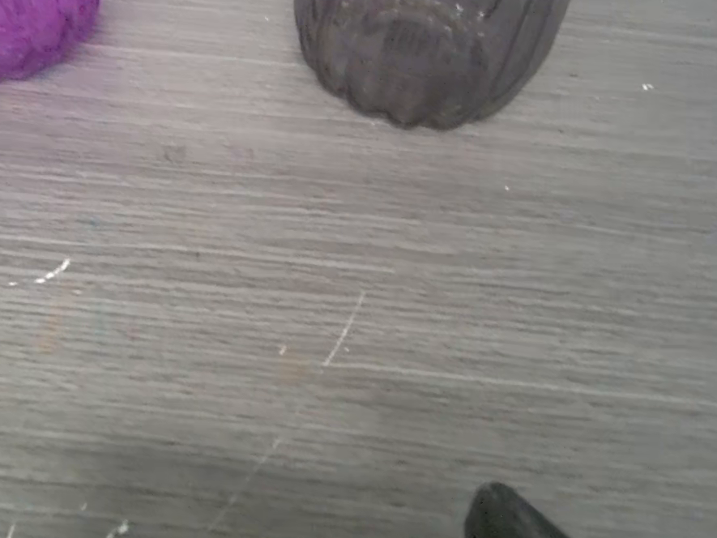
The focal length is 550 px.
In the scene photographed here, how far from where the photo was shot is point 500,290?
20.1 centimetres

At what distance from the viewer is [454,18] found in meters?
0.193

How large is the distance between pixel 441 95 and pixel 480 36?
25mm

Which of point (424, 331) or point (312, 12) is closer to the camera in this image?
point (424, 331)

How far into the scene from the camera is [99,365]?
0.147 m

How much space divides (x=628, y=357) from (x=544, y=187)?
0.065 metres

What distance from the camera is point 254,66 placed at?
230mm

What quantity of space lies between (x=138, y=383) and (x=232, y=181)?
78mm

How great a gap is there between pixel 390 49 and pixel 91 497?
168mm

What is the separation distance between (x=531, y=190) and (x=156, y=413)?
0.526ft

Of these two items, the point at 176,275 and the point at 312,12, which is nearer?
the point at 176,275

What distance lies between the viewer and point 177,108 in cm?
20.6

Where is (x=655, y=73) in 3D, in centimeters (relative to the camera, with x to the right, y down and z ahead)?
(13.4, -8.9, 29.5)

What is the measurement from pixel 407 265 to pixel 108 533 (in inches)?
4.66

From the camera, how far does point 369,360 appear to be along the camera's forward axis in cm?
17.4

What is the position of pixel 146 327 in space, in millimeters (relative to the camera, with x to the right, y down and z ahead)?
(-64, 17, 157)

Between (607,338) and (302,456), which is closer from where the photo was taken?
(302,456)

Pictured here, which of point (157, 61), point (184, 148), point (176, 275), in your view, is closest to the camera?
point (176, 275)

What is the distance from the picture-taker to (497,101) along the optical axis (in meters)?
0.227

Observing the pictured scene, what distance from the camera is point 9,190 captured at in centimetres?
16.6

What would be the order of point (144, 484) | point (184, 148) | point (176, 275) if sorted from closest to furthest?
point (144, 484) → point (176, 275) → point (184, 148)

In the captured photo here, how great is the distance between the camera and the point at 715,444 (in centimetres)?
19.3

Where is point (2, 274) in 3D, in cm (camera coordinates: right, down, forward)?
(-11.1, 0.3, 15.1)
